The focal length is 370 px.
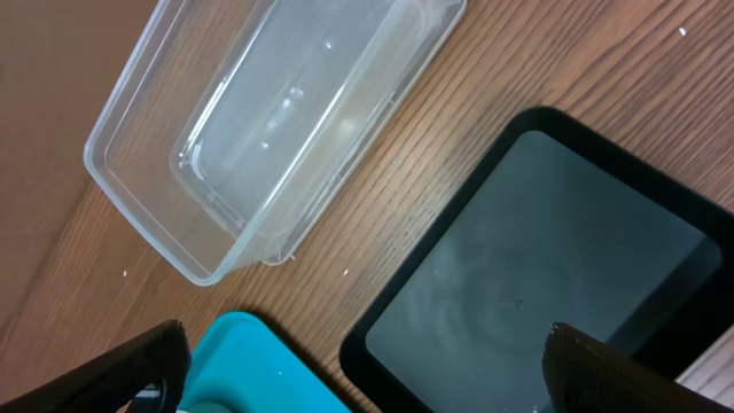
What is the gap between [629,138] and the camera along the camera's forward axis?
0.282 m

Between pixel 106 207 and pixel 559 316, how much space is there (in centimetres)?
52.2

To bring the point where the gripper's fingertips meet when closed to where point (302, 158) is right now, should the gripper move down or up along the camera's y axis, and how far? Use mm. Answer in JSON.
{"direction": "up", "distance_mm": 68}

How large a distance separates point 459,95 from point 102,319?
0.505 meters

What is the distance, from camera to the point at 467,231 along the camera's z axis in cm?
32.1

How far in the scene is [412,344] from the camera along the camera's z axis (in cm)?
33.6

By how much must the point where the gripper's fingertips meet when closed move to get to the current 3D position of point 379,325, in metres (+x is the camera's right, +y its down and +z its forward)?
(0.014, 0.077, 0.252)

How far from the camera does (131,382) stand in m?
0.073

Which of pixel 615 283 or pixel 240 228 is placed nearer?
pixel 615 283

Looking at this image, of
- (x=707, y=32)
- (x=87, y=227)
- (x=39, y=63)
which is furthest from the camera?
(x=87, y=227)

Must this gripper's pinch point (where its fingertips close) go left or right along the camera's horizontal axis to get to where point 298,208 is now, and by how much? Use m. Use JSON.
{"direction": "left", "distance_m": 0.061}

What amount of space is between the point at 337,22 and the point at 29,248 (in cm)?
48.8

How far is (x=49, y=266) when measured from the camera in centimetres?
50.5

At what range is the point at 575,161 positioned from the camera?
292 millimetres

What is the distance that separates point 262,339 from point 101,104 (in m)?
0.329

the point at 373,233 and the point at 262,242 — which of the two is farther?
the point at 373,233

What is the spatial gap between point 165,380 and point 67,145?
47.0cm

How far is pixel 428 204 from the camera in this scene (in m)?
0.334

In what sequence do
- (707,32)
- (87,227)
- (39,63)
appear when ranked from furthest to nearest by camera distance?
(87,227) > (39,63) > (707,32)

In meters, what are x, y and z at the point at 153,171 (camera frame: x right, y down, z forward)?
(-0.253, -0.040, 0.444)

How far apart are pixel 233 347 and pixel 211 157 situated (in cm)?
20.8

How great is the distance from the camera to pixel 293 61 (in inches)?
14.82

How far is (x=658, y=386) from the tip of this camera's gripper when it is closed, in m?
0.060

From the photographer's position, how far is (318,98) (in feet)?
1.204

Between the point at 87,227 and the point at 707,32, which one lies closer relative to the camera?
the point at 707,32

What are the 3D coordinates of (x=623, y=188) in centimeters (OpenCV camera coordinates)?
(19.8, -1.2, 28.2)

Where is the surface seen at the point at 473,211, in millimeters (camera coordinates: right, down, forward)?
(94, 6, 319)
